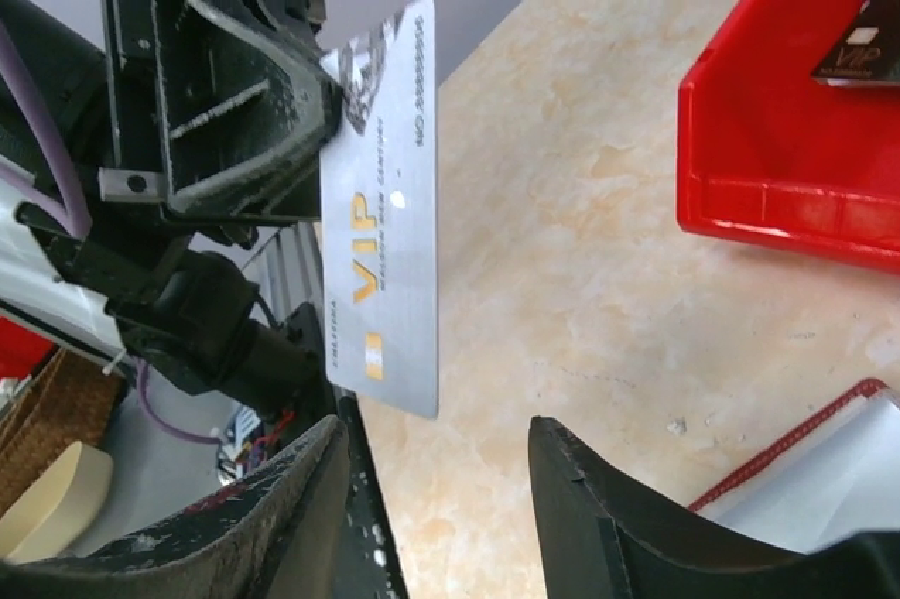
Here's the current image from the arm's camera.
If you stood in front of the camera looking at it, would the red box at [834, 212] be on your right?
Answer: no
With pixel columns counted from the left edge, is the red box at [834, 212]'s column minus the centre column positive or negative?
Answer: positive
